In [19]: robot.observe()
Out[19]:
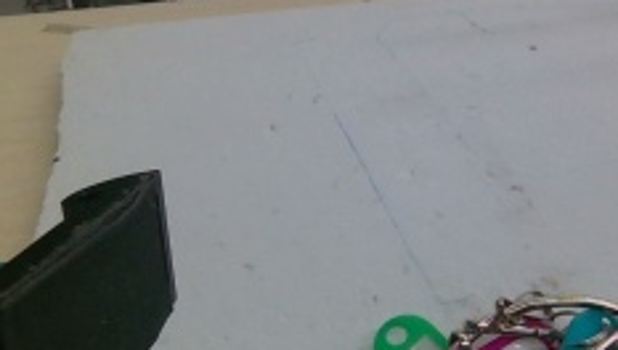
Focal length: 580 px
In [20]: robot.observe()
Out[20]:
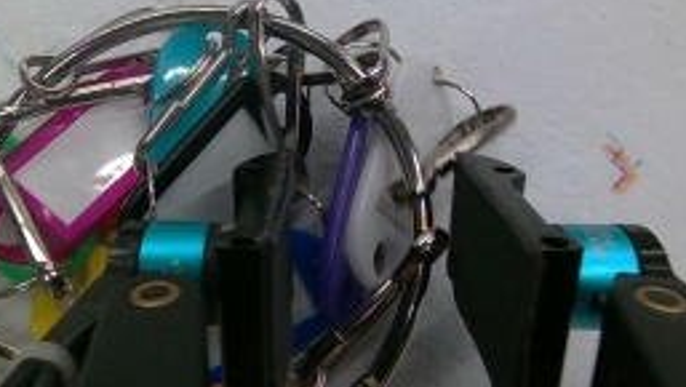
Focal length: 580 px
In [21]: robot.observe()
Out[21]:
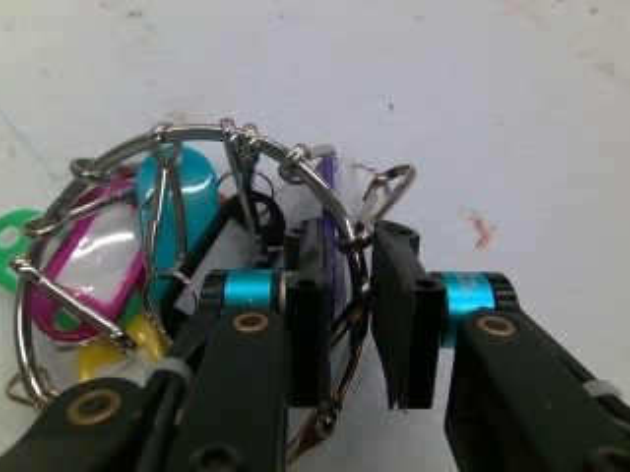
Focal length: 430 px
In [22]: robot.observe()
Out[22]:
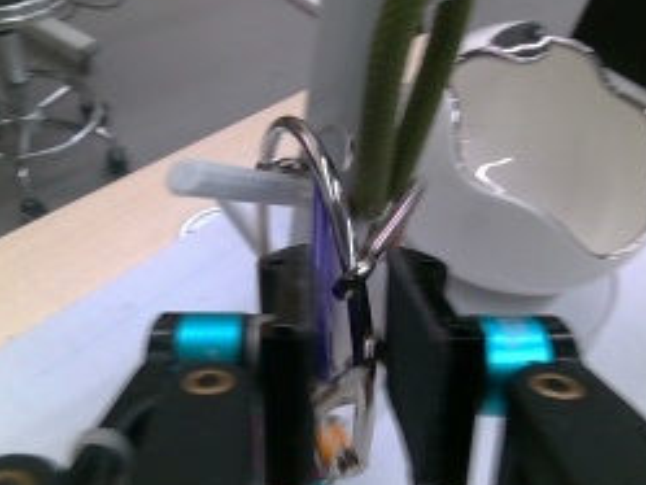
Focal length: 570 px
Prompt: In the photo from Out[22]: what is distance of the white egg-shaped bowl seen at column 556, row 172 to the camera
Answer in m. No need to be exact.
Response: 0.32 m

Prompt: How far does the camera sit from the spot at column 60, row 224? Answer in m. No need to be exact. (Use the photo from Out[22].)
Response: 0.33 m

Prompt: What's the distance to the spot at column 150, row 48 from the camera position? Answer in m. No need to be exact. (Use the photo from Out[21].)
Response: 0.16 m

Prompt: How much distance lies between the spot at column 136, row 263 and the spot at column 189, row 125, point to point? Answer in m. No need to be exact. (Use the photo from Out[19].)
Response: 0.22 m

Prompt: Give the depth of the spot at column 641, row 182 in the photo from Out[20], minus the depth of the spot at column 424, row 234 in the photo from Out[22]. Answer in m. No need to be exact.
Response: -0.14 m

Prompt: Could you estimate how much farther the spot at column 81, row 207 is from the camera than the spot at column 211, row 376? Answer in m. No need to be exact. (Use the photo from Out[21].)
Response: 0.03 m

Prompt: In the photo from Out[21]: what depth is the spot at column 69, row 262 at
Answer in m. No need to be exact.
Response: 0.10 m

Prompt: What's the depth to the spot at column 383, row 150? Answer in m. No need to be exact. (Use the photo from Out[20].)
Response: 0.10 m

